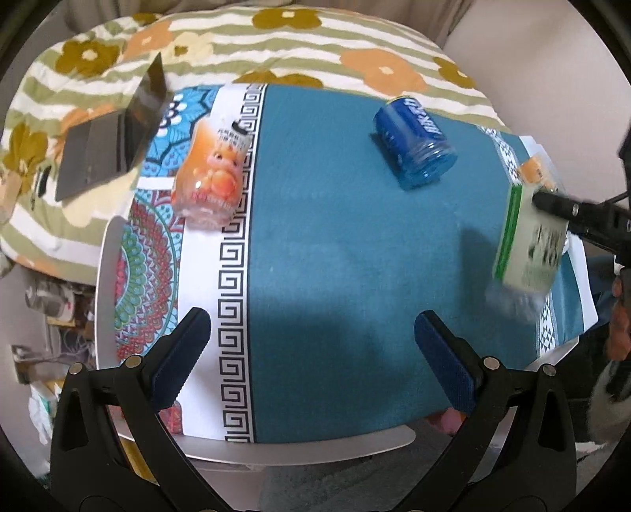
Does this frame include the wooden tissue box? No
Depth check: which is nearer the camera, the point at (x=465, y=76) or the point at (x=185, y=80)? The point at (x=185, y=80)
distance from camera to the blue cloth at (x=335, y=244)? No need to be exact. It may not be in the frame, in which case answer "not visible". 22 cm
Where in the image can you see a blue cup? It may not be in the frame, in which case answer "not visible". (x=414, y=149)
